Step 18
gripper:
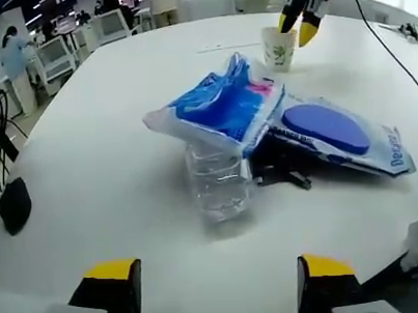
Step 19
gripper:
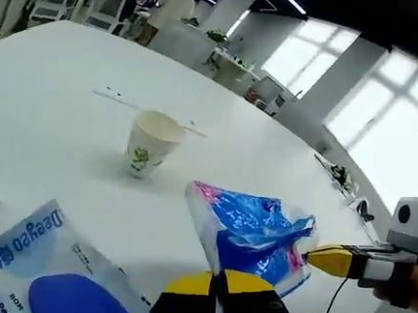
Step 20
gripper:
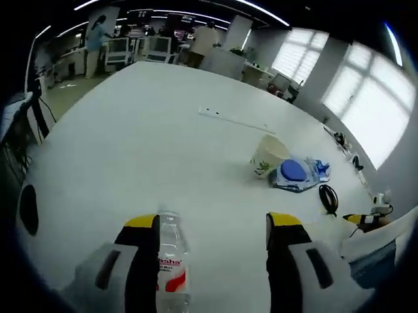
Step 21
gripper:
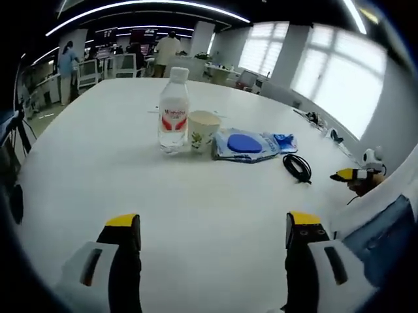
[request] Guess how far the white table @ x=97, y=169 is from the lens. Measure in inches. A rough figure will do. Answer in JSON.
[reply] {"answer_in": 8}
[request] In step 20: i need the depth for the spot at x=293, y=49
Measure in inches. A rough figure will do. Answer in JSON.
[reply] {"answer_in": 99}
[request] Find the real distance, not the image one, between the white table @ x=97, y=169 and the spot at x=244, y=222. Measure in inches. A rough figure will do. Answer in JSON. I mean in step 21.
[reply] {"answer_in": 12}
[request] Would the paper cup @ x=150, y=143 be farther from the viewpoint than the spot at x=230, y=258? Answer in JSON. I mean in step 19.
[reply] {"answer": true}
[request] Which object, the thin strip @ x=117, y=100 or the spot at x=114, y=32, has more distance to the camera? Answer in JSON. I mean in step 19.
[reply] {"answer": "spot at x=114, y=32"}
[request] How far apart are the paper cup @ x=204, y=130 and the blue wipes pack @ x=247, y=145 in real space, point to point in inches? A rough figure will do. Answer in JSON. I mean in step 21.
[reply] {"answer_in": 6}
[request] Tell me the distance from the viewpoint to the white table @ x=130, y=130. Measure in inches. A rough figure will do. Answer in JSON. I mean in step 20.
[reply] {"answer_in": 11}
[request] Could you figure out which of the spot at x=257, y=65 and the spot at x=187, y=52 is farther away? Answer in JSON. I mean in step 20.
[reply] {"answer": "spot at x=257, y=65"}
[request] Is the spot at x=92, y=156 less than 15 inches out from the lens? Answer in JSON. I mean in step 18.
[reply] {"answer": true}
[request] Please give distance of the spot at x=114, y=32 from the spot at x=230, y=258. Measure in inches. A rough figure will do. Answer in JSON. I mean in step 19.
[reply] {"answer_in": 107}
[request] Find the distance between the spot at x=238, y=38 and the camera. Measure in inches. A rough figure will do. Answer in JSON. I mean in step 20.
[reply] {"answer_in": 156}
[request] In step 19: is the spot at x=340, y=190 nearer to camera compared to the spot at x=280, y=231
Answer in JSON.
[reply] {"answer": false}
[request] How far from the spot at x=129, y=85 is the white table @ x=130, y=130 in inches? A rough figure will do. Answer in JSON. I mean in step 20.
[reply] {"answer_in": 11}
